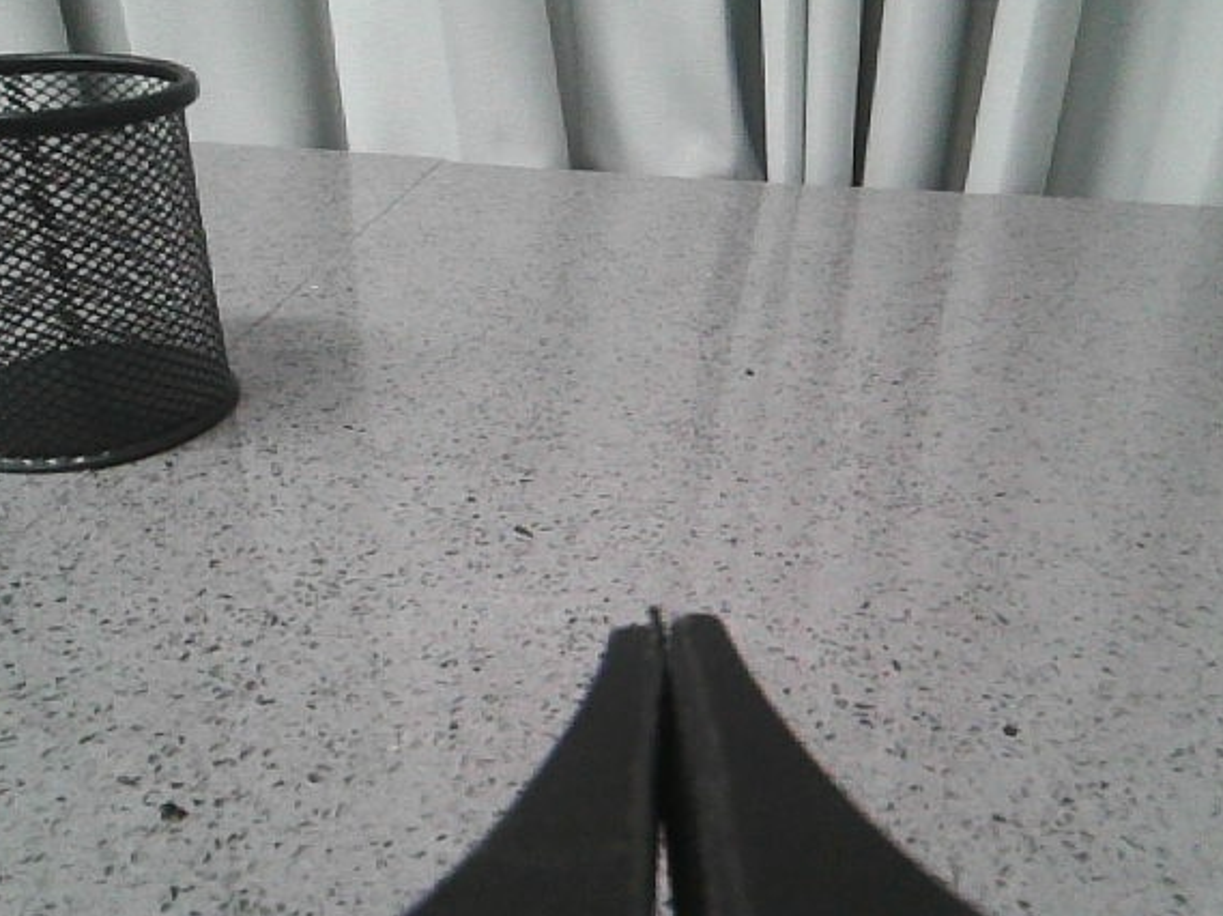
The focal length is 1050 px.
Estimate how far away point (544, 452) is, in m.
0.308
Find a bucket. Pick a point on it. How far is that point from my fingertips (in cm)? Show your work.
Where the fingertips would meet: pixel (676, 700), depth ≈ 11.7 cm
Bucket: pixel (82, 265), depth ≈ 27.0 cm
Forward = object depth - fingertip depth = 27.0 - 11.7 = 15.3 cm
Right of the fingertips ≈ -15.0 cm
Down from the fingertips ≈ -7.0 cm
Distance = √(forward² + right² + down²) = √(15.3² + (-15.0)² + (-7.0)²) = 22.5 cm
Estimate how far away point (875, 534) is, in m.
0.277
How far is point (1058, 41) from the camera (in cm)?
55.7
